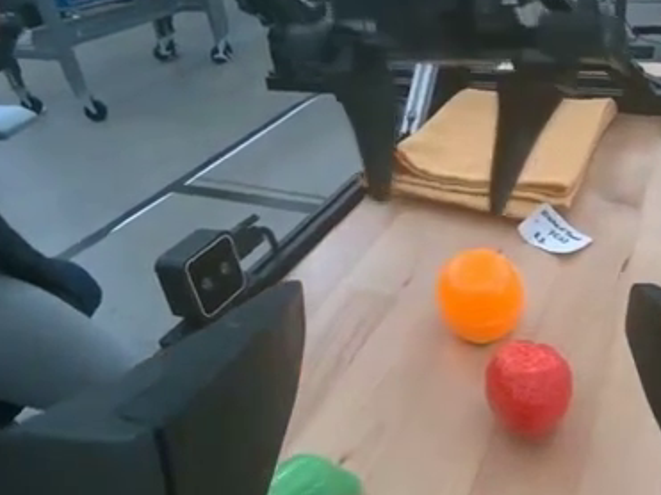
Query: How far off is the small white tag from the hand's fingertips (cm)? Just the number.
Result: 34.6
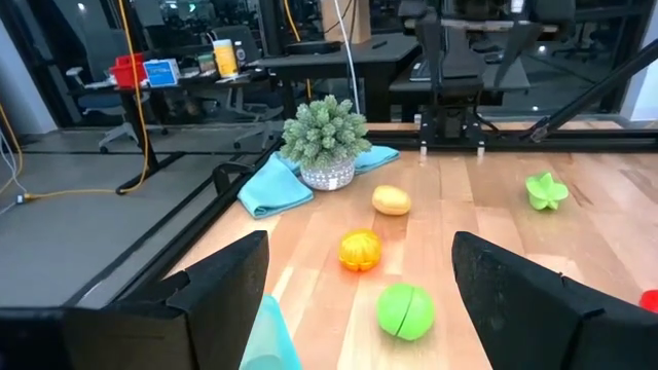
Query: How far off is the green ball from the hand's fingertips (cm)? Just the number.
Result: 20.6
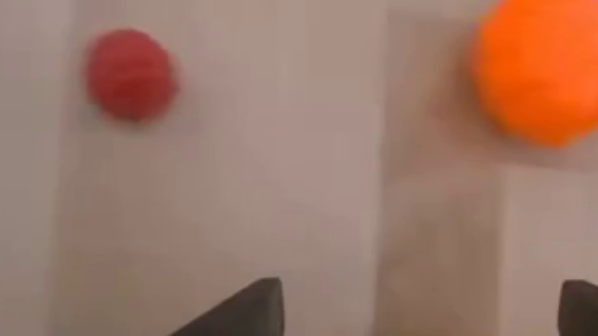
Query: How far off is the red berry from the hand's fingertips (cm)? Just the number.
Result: 9.0
